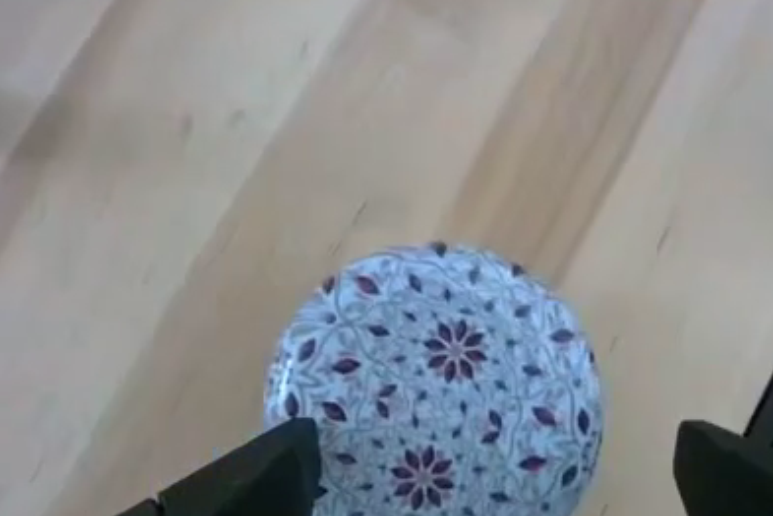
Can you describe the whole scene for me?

A round, pale blue-white object with a dark red floral and leaf pattern sits on a light wooden surface. Two black gripper fingers reach in from the lower edges of the view, and the left one overlaps the edge of the round object.

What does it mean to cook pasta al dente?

Cooked but still firm to the bite

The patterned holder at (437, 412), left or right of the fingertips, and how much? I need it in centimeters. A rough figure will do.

left by 1 cm

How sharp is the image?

Somewhat soft and blurry

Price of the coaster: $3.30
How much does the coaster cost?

The coaster costs $3.30.

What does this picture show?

It shows a round object with a floral pattern on a light wood surface, with black gripper fingers on either side of it.

